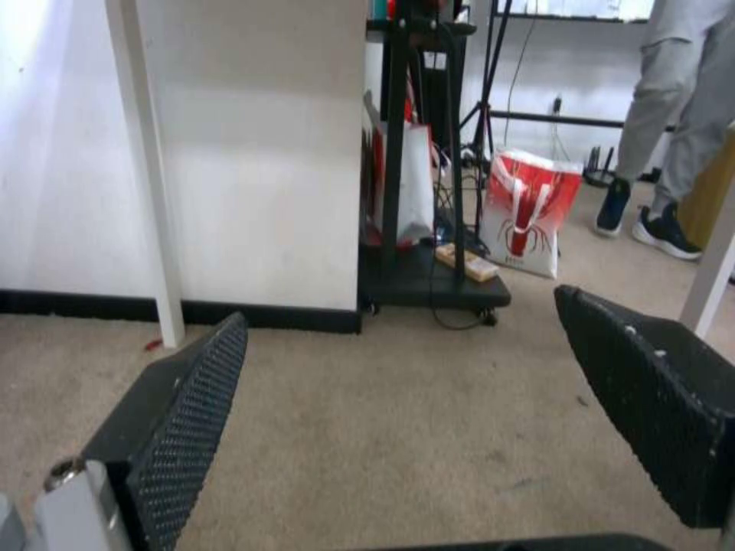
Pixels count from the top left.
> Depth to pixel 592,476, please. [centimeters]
approximately 65.1 centimeters
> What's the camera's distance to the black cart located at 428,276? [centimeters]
approximately 105.5 centimeters
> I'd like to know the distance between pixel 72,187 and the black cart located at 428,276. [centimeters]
approximately 88.1 centimeters
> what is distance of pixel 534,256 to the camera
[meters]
approximately 1.298 meters
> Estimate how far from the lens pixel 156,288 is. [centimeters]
approximately 81.2 centimeters
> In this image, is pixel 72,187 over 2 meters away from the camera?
nope
